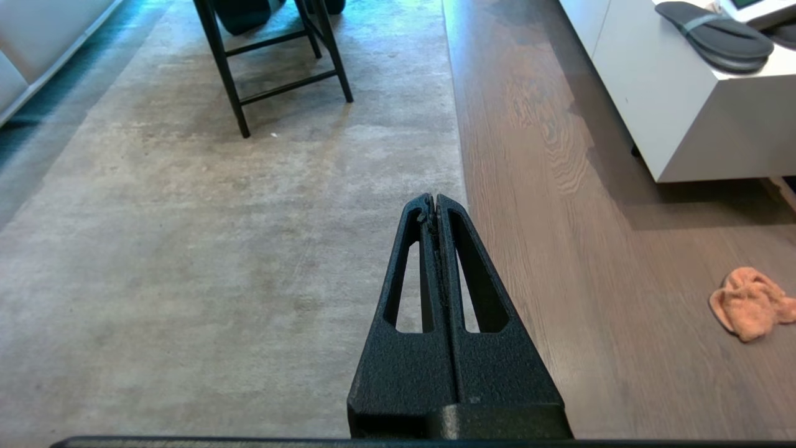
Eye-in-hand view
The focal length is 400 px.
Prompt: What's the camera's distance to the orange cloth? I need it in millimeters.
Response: 883 millimeters

